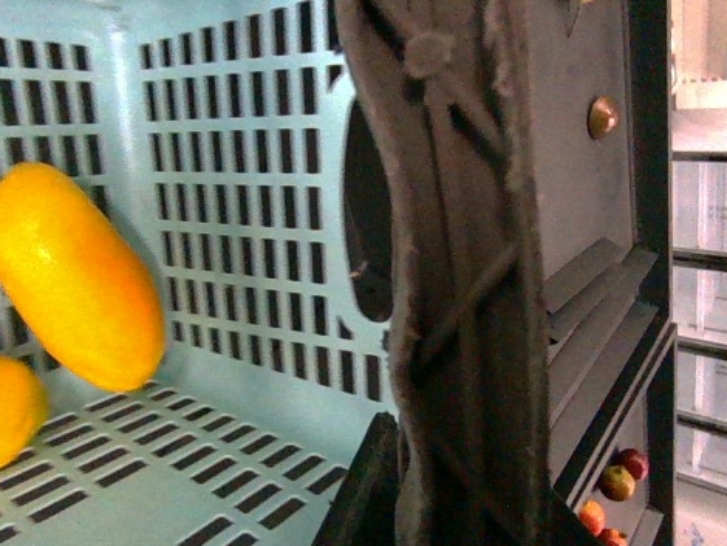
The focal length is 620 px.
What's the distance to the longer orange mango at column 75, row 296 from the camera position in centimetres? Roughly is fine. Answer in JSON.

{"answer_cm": 28}

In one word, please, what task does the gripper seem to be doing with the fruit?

Picking

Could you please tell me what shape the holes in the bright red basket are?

Rectangular, but the basket is light blue.

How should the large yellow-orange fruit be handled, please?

Grip it gently to avoid bruising.

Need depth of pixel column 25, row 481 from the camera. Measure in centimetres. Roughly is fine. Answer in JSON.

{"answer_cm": 26}

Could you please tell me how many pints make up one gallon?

There are eight pints in one gallon.

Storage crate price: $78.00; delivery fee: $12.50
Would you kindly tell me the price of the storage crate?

It is $78.00.

